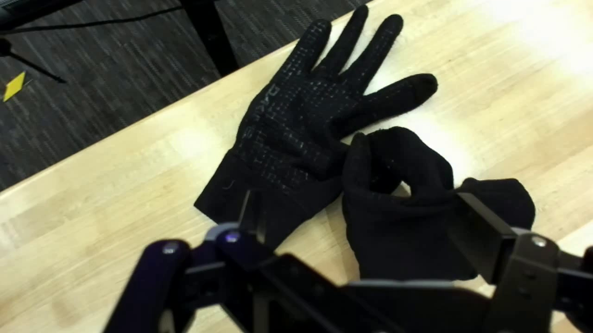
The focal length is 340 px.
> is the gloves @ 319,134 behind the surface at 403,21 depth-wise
No.
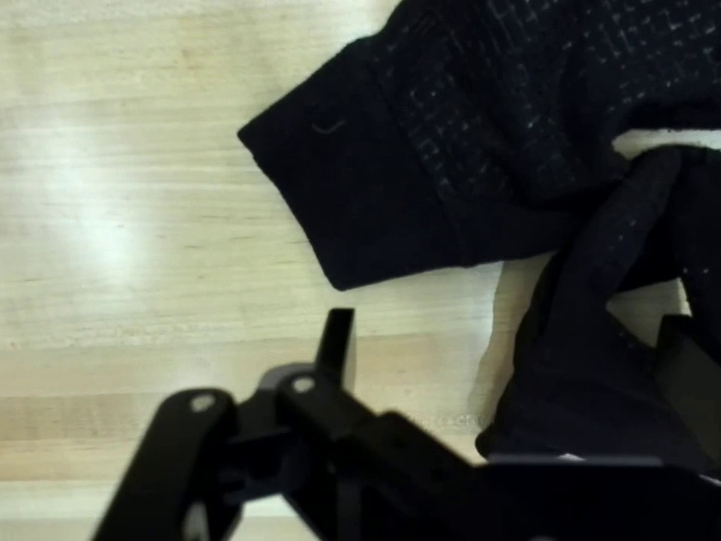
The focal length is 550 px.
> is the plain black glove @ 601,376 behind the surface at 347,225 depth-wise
No.
